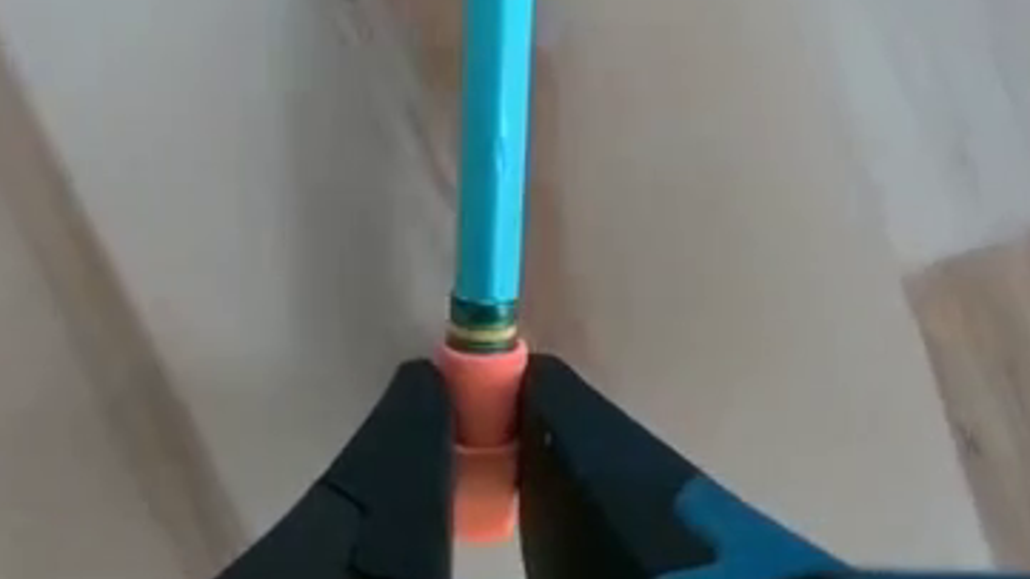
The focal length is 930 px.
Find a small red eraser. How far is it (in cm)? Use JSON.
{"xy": [480, 377], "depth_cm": 9.7}
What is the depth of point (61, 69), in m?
0.11
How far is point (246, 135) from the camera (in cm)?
11.2
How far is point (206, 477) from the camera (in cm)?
12.4
